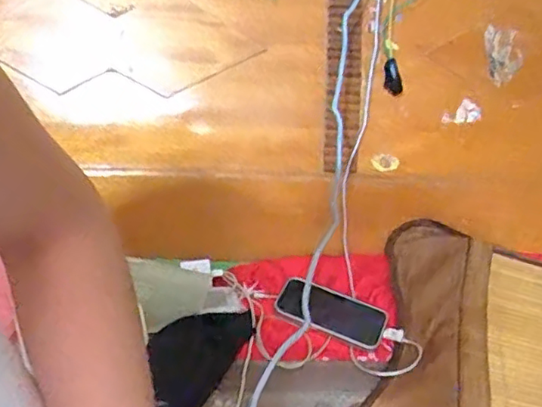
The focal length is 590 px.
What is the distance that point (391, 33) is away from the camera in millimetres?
862

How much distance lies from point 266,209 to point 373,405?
0.332 m

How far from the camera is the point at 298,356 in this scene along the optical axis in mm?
772

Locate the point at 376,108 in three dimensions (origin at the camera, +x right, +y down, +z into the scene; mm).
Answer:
(159, -143, 902)

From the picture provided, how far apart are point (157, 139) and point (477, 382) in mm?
532

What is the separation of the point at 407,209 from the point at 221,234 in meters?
0.283

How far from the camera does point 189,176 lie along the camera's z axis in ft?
2.875

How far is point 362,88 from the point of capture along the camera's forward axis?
873 millimetres

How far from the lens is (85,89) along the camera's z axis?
88.1cm

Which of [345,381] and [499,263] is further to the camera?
[499,263]

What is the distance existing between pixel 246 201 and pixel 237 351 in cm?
23.2

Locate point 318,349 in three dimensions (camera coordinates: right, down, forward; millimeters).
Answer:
(62, 189, 773)

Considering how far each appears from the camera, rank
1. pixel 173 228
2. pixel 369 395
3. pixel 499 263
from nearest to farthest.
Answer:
pixel 369 395, pixel 499 263, pixel 173 228

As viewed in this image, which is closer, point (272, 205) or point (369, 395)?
point (369, 395)

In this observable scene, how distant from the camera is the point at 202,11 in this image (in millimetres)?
875

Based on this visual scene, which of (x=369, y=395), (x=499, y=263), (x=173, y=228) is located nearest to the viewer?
(x=369, y=395)

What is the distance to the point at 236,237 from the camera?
91.3cm

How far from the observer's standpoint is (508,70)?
0.852 metres

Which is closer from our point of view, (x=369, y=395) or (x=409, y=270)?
(x=369, y=395)

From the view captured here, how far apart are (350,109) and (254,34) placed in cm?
17.8

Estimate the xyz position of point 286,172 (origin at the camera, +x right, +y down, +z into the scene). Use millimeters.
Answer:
(22, -47, 889)

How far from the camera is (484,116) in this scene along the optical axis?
87.4 centimetres

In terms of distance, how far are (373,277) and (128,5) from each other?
53.2cm
